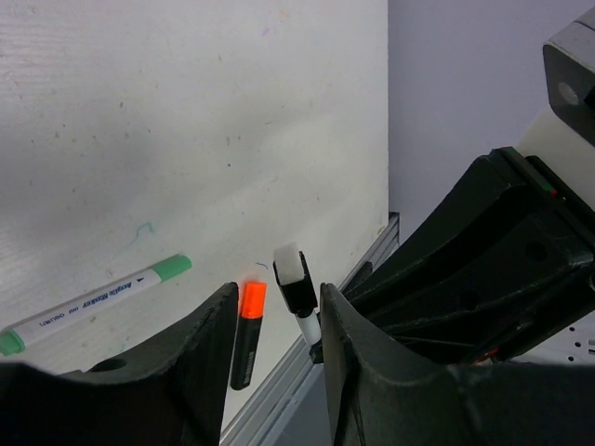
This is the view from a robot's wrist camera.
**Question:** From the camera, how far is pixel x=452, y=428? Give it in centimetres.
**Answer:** It's 3 centimetres away.

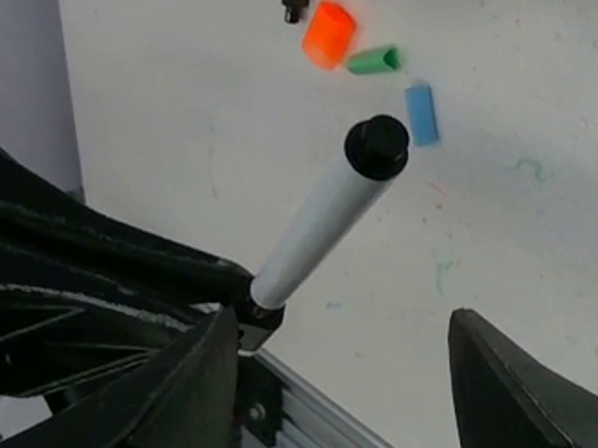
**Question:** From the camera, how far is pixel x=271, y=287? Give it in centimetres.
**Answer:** It's 15 centimetres away.

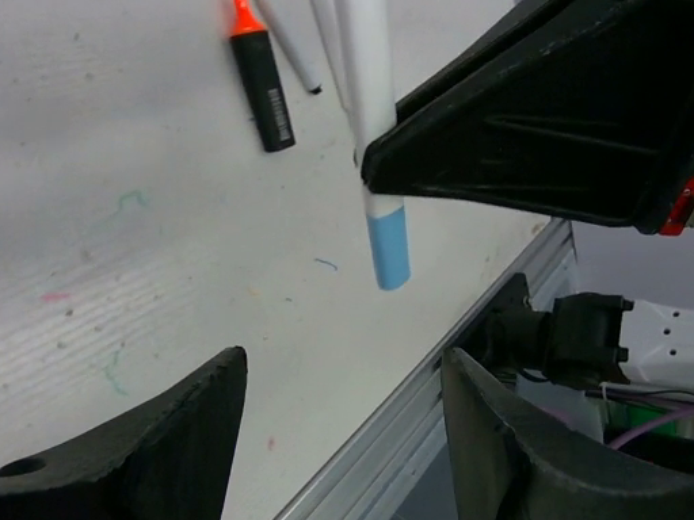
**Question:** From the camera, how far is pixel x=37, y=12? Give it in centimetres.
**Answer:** It's 25 centimetres away.

